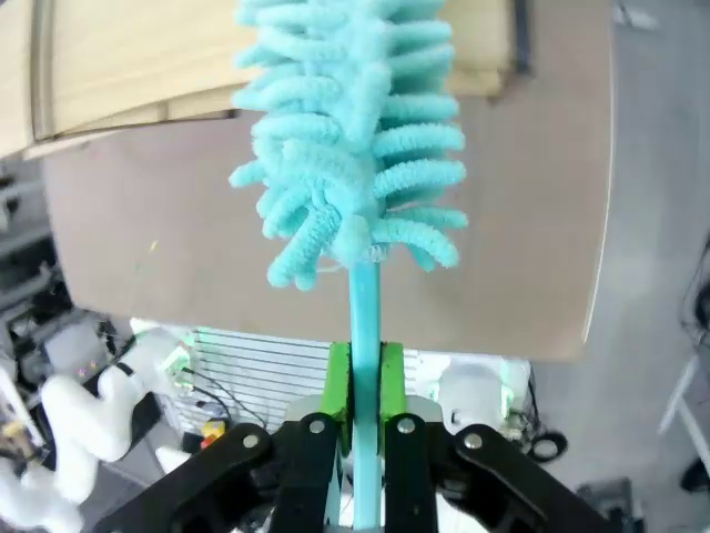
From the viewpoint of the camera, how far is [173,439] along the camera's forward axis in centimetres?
242.0

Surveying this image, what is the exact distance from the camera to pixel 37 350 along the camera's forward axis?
70.84 inches

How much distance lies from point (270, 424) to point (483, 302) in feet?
2.349

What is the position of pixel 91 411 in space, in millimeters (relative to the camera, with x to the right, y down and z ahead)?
(-588, 306, 724)

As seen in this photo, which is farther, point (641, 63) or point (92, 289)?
point (641, 63)

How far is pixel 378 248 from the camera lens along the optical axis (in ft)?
0.374

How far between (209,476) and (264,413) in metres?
1.012

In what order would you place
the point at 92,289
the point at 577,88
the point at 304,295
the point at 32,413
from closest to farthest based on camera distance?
the point at 577,88 → the point at 304,295 → the point at 92,289 → the point at 32,413

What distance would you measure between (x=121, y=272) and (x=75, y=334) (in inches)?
70.17

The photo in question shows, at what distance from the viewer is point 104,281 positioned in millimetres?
829

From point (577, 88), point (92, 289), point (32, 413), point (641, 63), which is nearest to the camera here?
point (577, 88)

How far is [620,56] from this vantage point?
1.018 m

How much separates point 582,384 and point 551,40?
5.114 feet

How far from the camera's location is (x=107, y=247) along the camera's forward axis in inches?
31.02

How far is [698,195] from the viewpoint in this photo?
1.096m

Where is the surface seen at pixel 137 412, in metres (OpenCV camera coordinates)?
(-1.336, 0.848, 2.111)

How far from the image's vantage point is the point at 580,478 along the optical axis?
172.7cm

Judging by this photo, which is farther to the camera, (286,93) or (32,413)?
(32,413)

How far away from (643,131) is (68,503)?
6.949 ft

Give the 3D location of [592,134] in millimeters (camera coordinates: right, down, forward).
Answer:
(325, -190, 457)

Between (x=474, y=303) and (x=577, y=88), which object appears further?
(x=474, y=303)

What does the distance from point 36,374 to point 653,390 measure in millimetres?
3295

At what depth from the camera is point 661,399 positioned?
1.433 m
